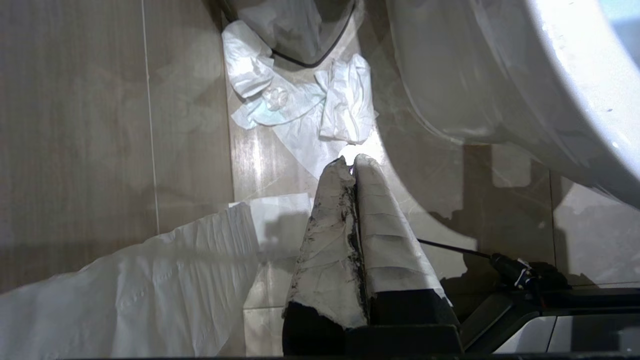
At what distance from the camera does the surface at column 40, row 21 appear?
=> Estimated at 233mm.
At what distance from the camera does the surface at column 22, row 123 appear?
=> Estimated at 213mm.
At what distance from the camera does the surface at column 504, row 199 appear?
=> Estimated at 661mm.
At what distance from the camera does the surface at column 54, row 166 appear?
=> Estimated at 235mm.
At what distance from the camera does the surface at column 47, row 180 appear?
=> Estimated at 227mm.
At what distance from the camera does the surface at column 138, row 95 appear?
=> Estimated at 349mm.
